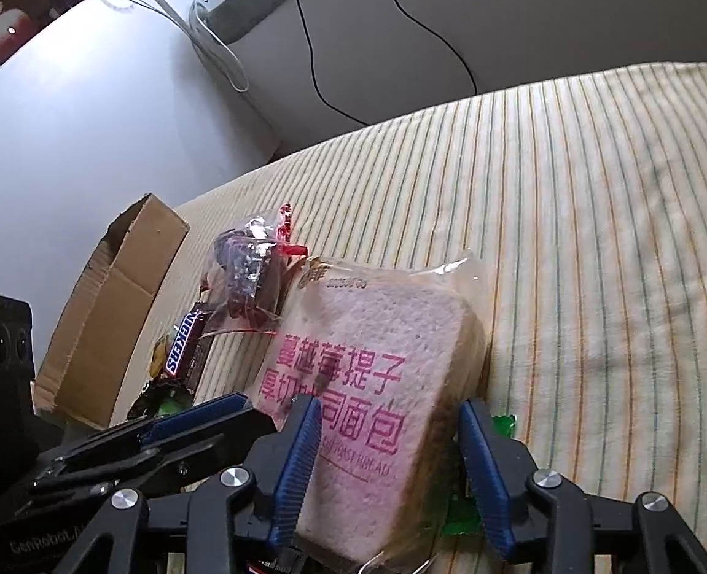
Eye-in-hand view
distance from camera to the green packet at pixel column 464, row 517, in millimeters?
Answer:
Roughly 105 millimeters.
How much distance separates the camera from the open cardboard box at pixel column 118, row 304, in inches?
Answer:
About 12.4 inches from the camera.
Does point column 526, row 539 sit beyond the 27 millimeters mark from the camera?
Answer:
yes
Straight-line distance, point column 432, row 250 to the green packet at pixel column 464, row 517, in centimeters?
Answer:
Around 12.6 centimeters, point to point.
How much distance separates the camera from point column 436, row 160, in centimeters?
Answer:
22.5 centimeters from the camera.
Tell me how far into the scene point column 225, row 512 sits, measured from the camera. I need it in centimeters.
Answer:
6.1 centimeters or so.
